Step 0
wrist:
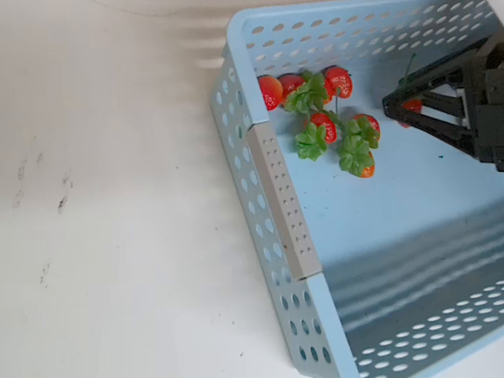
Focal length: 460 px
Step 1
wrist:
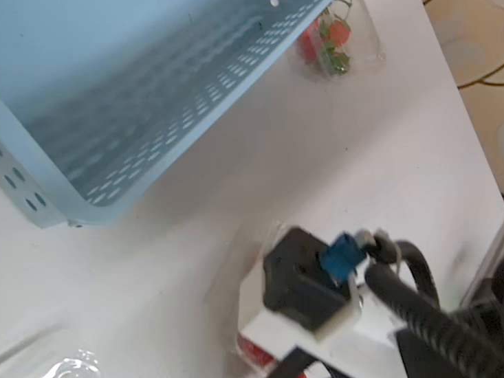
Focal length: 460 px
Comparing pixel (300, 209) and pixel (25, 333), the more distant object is pixel (300, 209).
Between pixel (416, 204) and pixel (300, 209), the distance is 19 cm.
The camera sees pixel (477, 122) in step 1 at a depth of 74 cm.
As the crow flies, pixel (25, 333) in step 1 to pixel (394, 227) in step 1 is 36 cm.
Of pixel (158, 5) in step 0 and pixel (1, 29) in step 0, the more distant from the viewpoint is pixel (158, 5) in step 0.
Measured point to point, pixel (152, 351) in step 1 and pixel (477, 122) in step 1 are 65 cm apart.
